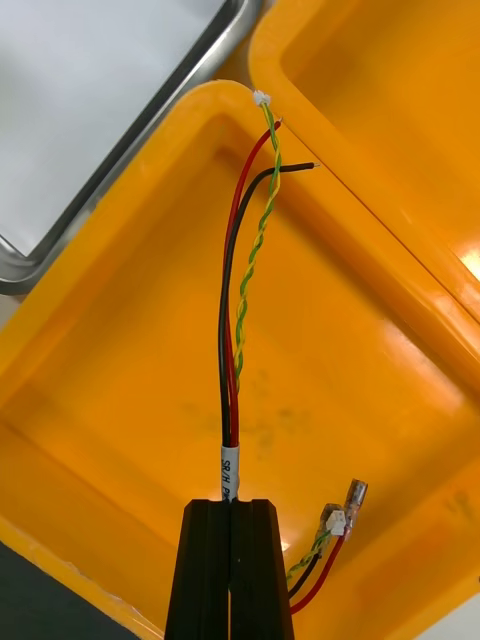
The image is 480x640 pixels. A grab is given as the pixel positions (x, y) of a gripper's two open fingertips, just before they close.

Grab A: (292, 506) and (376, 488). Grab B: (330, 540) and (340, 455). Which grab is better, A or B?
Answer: A

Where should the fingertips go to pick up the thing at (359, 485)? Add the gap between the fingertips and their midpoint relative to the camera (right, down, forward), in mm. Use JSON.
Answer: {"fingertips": [[290, 503], [380, 496]], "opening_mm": 64, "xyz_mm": [75, 130, 282]}

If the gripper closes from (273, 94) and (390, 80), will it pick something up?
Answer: No

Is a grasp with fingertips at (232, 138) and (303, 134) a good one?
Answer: Yes

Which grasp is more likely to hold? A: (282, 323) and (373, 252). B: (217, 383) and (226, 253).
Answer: B

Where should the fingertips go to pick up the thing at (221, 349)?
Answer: [[189, 298], [264, 322]]

